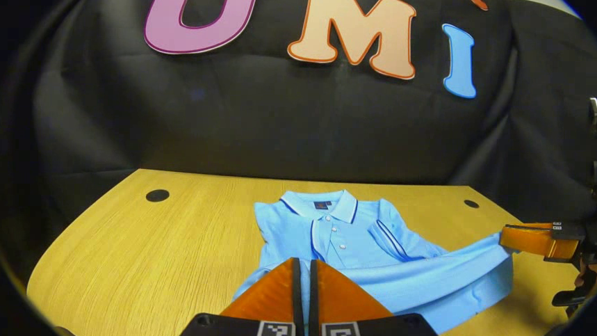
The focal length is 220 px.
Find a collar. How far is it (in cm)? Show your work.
Pixel: (297, 200)
Opposite edges: (280, 199), (356, 207)
Apparent size = sqrt((356 - 280)^2 + (207 - 199)^2) = 76 px
Actual size: about 15.5 cm
Distance from the camera = focal length * actual size / apparent size = 220 * 15.5 / 76 = 44.9 cm
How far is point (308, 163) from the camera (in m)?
0.55
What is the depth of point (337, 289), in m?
0.10
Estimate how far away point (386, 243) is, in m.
0.32
